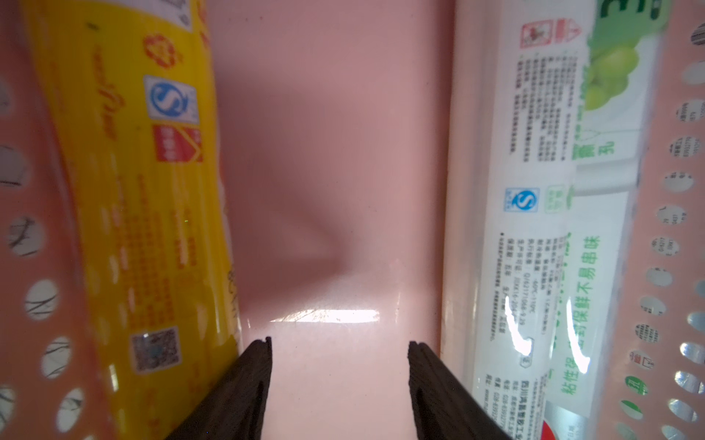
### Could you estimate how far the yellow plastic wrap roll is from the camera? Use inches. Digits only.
2.1

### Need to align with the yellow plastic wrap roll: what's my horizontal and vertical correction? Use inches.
1.9 left, then 3.7 up

